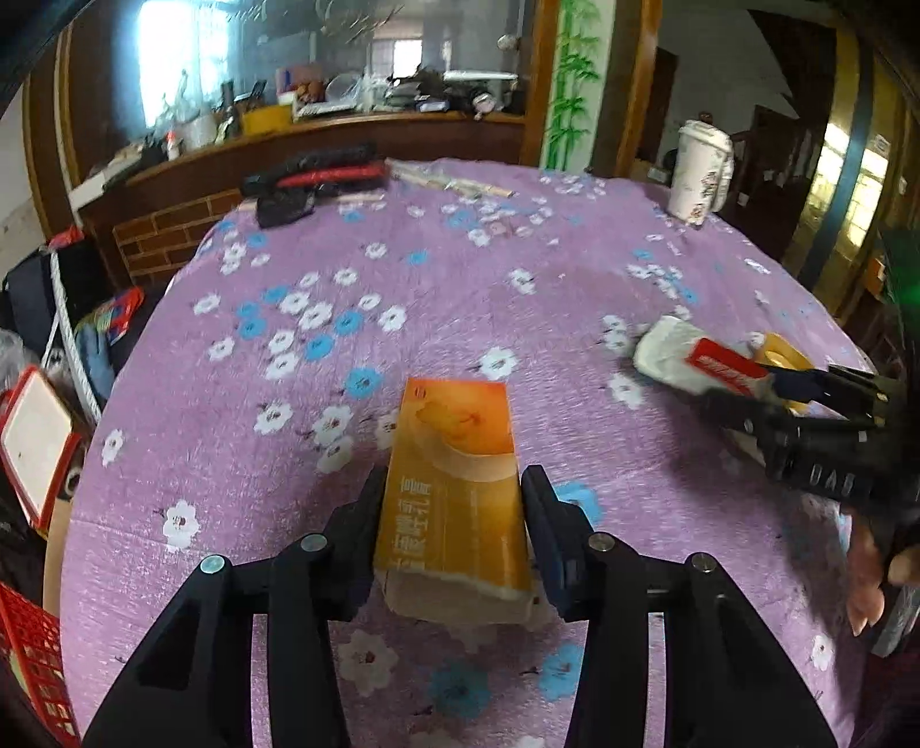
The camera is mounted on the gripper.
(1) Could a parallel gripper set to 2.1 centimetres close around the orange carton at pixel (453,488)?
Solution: no
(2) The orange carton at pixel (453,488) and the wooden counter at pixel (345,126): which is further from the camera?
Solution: It's the wooden counter.
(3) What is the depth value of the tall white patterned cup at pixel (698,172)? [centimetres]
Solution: 39.3 centimetres or so.
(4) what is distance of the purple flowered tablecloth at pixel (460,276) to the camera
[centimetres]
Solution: 26.7 centimetres, roughly.
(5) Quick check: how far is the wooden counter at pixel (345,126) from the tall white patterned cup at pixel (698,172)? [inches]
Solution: Estimated: 25.0 inches.
